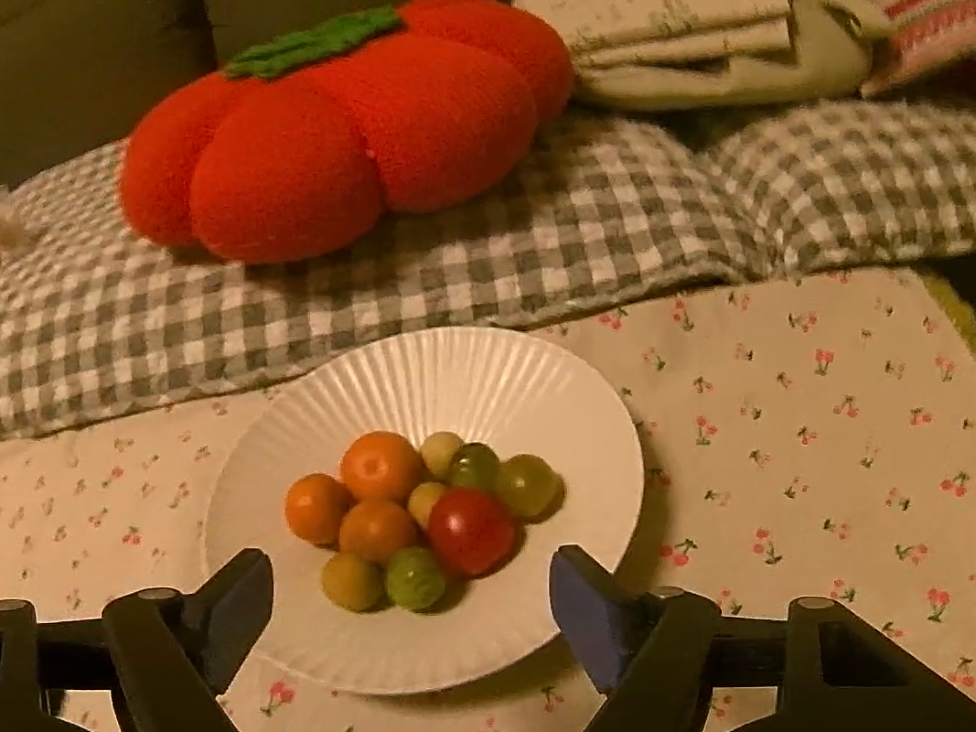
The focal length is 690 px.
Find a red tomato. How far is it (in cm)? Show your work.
Location: (469, 531)
Edges: (442, 495), (495, 565)
Size in pixels = √((495 − 442)² + (565 − 495)²) = 88 px
Actual size ≈ 3.9 cm
Depth = focal length × actual size ÷ size in pixels = 690 × 3.9 ÷ 88 = 30.6 cm
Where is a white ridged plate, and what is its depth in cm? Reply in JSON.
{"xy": [510, 390], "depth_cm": 36.2}
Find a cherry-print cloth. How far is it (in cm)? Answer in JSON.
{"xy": [831, 444], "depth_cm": 30.8}
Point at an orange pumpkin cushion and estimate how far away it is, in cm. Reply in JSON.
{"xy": [286, 151], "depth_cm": 40.1}
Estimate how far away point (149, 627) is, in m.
0.084
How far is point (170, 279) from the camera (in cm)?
48.6
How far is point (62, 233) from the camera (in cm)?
63.3
